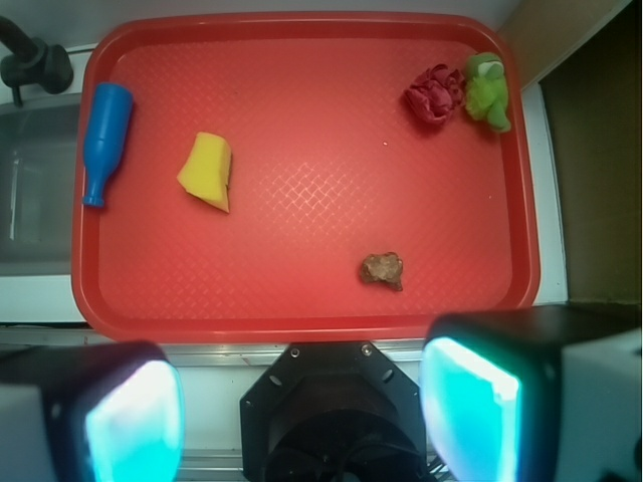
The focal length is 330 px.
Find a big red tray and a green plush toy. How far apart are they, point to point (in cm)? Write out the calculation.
Big red tray: at (302, 306), depth ≈ 28.8 cm
Green plush toy: at (487, 90), depth ≈ 27.6 cm
Gap across the image ≈ 24.7 cm
Depth gap = 28.8 − 27.6 = 1.2 cm
Total distance = √(gap across the image² + depth gap²) = √(24.7² + 1.2²) = 24.7 cm
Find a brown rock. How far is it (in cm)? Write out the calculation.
Location: (382, 269)
Opposite edges: (360, 271), (402, 271)
Size in the image = 402 − 360 = 42 px
Actual size ≈ 3.5 cm
Depth = focal length × actual size ÷ size in the image = 330 × 3.5 ÷ 42 = 27.5 cm
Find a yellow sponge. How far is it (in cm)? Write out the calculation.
Location: (206, 171)
Opposite edges: (200, 199), (227, 142)
Size in the image = √((227 − 200)² + (199 − 142)²) = 63 px
Actual size ≈ 5.3 cm
Depth = focal length × actual size ÷ size in the image = 330 × 5.3 ÷ 63 = 27.8 cm
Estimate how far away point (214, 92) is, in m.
0.303
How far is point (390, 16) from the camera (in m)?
0.303
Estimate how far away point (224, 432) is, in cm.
27.9
